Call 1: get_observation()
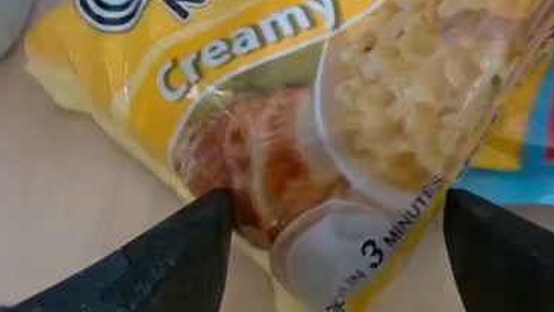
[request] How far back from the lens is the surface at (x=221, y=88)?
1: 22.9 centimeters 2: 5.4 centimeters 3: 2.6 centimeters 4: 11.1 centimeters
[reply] 4
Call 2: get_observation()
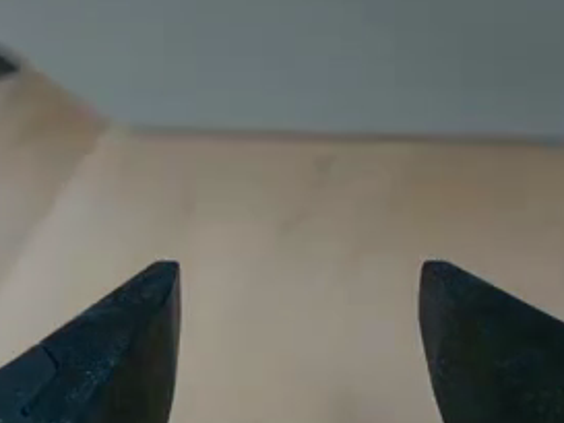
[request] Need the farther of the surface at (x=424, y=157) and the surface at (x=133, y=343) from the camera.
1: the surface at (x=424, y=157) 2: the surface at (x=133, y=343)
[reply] 1
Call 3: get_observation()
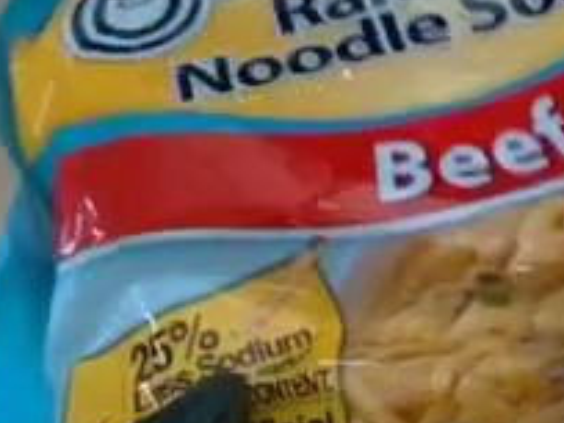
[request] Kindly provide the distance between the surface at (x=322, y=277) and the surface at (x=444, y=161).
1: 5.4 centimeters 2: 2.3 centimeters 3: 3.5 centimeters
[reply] 2
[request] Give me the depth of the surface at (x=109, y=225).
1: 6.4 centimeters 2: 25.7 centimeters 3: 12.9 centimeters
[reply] 3
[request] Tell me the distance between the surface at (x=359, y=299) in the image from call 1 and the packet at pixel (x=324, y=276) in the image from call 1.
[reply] 0.9 centimeters
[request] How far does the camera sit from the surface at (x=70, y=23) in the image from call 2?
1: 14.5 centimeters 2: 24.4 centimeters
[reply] 1
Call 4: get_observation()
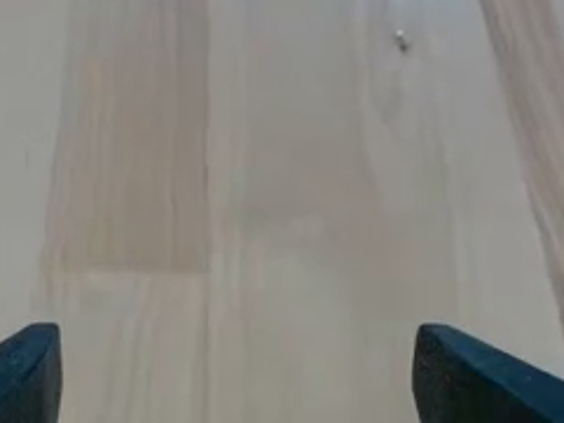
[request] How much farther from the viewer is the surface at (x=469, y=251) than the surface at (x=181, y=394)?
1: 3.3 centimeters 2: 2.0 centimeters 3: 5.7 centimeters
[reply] 1
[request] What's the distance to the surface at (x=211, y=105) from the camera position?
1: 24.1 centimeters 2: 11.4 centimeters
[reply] 1
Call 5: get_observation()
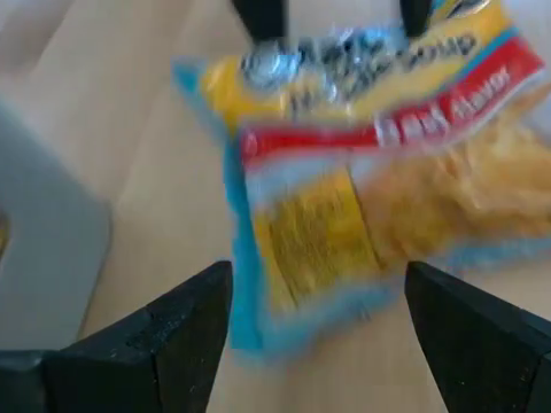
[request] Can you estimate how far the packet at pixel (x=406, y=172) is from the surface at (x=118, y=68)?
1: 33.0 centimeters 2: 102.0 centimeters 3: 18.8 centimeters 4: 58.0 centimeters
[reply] 3
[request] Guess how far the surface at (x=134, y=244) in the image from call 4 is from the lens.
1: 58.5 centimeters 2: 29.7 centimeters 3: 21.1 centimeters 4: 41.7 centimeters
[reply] 3
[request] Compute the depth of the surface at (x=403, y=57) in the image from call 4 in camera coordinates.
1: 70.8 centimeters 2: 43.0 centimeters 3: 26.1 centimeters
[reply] 3
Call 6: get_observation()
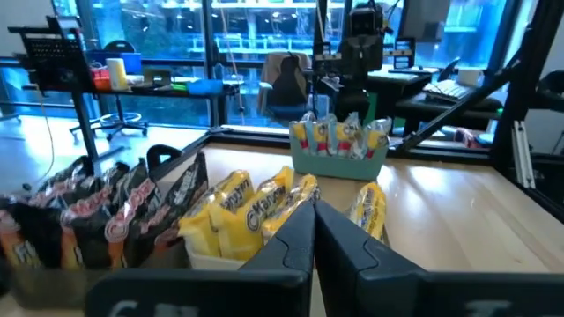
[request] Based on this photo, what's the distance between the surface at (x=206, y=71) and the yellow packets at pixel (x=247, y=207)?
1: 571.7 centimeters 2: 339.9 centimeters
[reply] 2
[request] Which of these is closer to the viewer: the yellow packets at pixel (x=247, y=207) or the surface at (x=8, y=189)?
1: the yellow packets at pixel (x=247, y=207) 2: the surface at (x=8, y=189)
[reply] 1
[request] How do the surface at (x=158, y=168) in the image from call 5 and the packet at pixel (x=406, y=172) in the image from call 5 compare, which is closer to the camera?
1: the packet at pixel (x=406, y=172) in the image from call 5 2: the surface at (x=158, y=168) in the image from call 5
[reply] 1
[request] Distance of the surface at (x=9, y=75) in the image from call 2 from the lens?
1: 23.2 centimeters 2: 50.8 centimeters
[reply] 1
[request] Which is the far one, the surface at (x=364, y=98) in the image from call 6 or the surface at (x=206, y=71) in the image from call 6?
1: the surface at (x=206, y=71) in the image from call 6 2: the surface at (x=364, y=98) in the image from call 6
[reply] 1
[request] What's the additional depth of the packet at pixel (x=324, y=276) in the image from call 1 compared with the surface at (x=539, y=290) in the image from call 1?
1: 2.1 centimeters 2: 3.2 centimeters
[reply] 2
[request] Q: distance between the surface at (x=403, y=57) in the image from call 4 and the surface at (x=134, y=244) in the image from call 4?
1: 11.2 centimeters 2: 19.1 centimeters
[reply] 1
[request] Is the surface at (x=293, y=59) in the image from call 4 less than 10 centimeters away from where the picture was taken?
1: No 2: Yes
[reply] 1
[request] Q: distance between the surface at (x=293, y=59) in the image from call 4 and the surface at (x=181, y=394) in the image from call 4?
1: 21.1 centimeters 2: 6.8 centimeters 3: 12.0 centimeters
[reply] 3
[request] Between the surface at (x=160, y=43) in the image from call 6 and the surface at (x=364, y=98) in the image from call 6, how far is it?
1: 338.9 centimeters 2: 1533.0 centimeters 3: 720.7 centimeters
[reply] 1
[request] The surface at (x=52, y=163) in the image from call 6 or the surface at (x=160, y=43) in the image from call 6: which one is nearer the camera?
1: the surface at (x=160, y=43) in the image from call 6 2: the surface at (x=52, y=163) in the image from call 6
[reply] 2
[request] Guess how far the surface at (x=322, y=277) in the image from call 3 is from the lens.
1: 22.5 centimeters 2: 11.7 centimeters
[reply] 2
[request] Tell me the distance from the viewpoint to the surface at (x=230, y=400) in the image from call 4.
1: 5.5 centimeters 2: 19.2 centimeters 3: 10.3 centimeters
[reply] 2
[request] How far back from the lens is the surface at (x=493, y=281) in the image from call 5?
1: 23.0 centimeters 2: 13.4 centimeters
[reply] 2
